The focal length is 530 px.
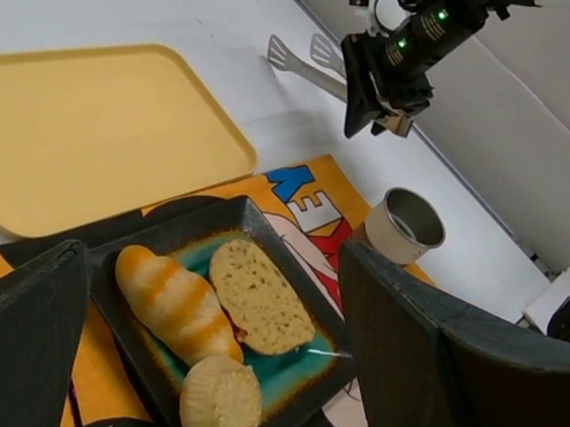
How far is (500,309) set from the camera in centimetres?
69.0

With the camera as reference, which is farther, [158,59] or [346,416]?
[158,59]

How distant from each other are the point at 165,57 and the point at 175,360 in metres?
0.40

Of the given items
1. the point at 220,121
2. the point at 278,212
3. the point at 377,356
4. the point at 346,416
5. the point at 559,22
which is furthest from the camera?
the point at 559,22

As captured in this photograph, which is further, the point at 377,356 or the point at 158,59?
the point at 158,59

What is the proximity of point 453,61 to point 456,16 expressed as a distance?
14.09 inches

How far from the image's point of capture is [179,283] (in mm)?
411

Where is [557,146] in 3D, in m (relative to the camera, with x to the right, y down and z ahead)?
(0.395, -0.099, 0.803)

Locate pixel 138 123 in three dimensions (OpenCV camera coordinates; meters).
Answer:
(-0.160, -0.098, 0.558)

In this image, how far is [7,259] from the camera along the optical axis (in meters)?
0.39

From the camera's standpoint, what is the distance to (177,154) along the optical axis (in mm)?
561

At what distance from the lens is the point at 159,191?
1.698 ft

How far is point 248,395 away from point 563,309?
0.34 metres

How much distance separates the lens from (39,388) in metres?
0.10

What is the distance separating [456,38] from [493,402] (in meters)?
0.54

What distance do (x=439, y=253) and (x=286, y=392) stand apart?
13.29 inches

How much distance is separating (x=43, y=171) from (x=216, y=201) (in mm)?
169

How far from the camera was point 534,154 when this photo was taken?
0.82 m

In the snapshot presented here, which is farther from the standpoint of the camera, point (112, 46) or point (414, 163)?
point (414, 163)

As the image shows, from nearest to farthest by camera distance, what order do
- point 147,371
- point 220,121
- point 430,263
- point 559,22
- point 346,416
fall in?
point 147,371 < point 346,416 < point 220,121 < point 430,263 < point 559,22

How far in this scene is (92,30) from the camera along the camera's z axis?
620mm

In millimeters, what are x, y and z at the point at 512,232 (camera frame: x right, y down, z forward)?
(356, 29, 866)

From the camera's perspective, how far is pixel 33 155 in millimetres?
465
